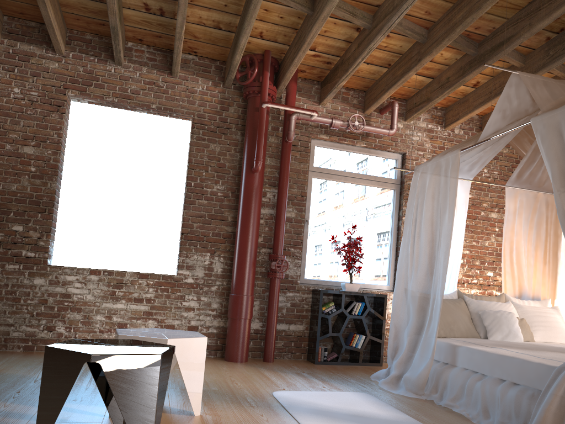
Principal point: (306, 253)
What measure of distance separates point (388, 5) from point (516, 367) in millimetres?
3176

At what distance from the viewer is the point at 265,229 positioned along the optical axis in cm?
568

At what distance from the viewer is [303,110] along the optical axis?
5.29 meters

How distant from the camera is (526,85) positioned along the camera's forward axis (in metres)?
3.64

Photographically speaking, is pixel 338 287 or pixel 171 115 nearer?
pixel 171 115

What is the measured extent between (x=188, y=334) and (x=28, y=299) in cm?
268

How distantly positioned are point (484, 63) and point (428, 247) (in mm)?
1574

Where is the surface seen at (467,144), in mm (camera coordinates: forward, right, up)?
(4162, 1372, 933)

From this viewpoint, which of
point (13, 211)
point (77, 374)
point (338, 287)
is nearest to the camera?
point (77, 374)

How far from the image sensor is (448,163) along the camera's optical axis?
4.24 meters

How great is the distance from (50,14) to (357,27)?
112 inches

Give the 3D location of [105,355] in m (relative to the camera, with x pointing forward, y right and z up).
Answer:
(2.14, -0.88, -0.44)

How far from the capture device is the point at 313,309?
573 cm

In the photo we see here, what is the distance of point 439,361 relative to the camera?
13.9ft

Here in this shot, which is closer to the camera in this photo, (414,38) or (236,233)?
(414,38)

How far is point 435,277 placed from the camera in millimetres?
4252

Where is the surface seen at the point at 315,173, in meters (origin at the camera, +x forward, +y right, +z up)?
(5.98, 0.10, 1.00)

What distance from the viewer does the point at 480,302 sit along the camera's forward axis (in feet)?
15.7

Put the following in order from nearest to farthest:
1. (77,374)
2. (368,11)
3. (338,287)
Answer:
(77,374) → (368,11) → (338,287)

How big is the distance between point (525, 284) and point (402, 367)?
179cm

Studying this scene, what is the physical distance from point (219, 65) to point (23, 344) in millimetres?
3644

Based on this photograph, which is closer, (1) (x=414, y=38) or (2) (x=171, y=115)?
(1) (x=414, y=38)

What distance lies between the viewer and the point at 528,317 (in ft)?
16.0
